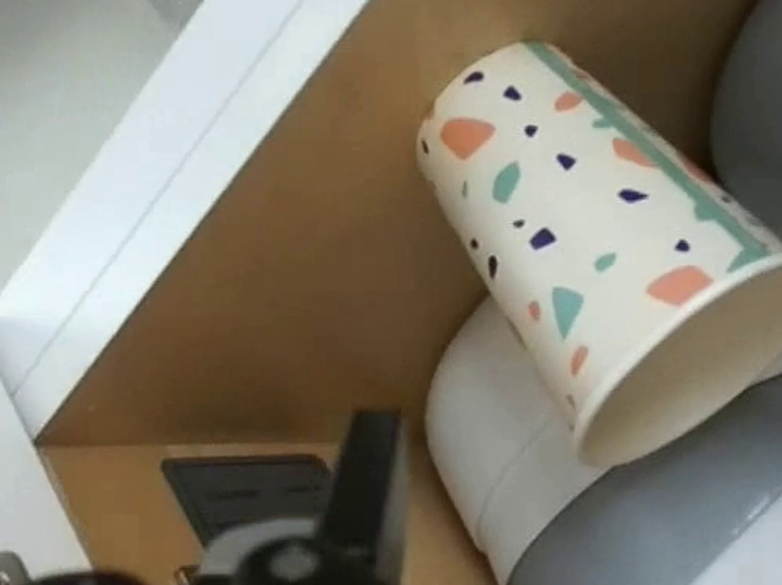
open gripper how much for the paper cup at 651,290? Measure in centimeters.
Approx. 6.9 centimeters
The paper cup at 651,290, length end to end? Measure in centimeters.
Approx. 12.5 centimeters
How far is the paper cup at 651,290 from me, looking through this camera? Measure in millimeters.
Approx. 299 millimeters
